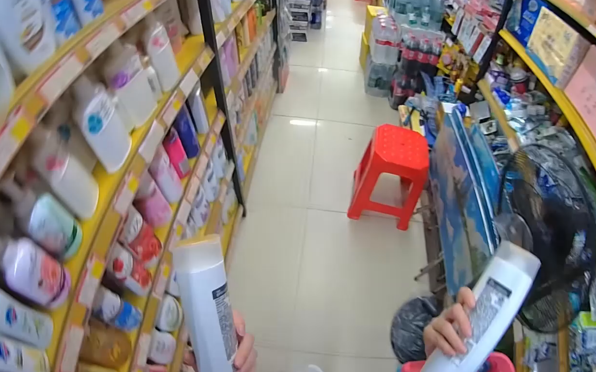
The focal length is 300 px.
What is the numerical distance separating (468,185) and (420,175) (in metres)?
0.265

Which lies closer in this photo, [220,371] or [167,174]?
[220,371]

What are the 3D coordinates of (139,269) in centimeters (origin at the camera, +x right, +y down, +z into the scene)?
(-36.5, 18.8, 59.6)

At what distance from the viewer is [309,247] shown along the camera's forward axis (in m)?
1.567

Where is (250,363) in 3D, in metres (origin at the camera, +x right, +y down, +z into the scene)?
(-0.050, 0.195, 0.282)

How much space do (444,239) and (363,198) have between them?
50.0 centimetres

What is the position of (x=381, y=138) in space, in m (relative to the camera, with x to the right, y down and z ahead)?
(0.413, -0.239, 1.421)

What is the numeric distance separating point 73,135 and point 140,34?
0.902ft

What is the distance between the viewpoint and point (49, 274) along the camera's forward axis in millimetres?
309

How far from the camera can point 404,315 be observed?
131.3 cm

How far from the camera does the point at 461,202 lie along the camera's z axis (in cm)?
113.3

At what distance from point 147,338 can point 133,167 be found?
0.410m

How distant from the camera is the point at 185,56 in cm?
73.0

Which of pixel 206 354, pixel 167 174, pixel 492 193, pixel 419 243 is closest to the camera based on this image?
pixel 206 354

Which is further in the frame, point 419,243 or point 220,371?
point 419,243

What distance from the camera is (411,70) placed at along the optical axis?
203.9 cm

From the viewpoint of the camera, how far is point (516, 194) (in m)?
1.050

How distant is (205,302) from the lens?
0.815 feet

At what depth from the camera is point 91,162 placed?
50.2 cm

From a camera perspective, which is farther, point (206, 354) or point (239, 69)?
point (239, 69)

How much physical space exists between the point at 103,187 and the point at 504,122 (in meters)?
1.596

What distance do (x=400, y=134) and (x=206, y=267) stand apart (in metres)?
1.387

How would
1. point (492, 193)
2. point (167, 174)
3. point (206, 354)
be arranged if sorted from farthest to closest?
point (492, 193)
point (167, 174)
point (206, 354)
